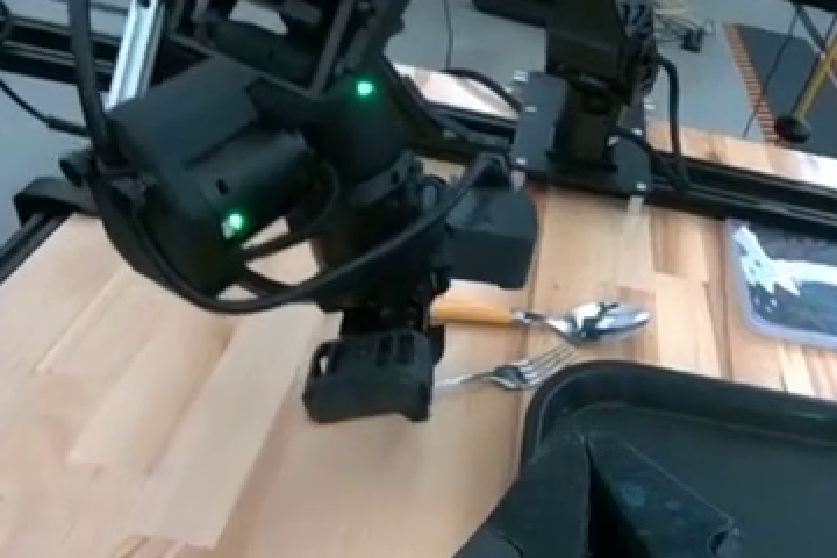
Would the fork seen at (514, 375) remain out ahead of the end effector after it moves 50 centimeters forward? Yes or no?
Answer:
no
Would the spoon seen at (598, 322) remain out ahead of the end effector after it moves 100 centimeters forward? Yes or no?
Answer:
no
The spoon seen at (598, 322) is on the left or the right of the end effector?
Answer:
right
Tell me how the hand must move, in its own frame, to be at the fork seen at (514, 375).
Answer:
13 millimeters left, then 151 millimeters down, then 369 millimeters forward
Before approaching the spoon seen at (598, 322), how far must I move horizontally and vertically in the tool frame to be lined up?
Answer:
48 millimeters right, then 133 millimeters down
